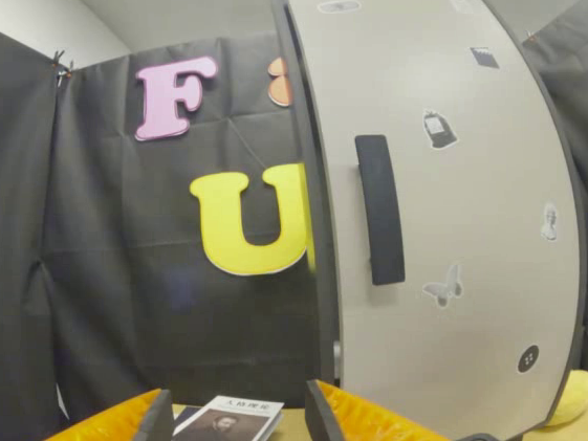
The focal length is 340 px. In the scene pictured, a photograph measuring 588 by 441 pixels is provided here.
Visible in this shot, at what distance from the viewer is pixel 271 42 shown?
114.8 cm

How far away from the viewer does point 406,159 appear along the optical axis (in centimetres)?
35.2

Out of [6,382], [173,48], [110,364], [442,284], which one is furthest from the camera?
[173,48]

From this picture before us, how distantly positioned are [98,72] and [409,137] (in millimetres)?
1360

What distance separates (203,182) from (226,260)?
0.948 ft

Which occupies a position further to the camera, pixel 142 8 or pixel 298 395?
pixel 142 8

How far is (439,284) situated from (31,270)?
3.863 feet

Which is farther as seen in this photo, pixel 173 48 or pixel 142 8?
pixel 142 8

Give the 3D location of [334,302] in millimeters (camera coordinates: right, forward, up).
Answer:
(47, 354, -100)

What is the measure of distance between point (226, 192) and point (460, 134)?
0.773 metres

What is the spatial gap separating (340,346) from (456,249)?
174 millimetres

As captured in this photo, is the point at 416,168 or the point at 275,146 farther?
the point at 275,146

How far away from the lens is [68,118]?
1038 millimetres

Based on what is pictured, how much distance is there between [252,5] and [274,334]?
285.0 cm

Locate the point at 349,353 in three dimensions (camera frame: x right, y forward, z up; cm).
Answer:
(6.6, 33.4, -16.2)

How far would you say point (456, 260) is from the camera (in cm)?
33.7

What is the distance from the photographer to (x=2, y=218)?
0.777 metres

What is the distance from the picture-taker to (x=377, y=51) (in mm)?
380

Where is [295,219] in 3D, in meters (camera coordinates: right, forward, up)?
(0.004, 0.973, 0.003)

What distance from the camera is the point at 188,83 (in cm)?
109.6

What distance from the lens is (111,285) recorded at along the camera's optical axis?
95.9 cm

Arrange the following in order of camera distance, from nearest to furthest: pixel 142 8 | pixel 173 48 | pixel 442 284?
pixel 442 284
pixel 173 48
pixel 142 8

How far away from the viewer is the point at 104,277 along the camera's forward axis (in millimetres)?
962
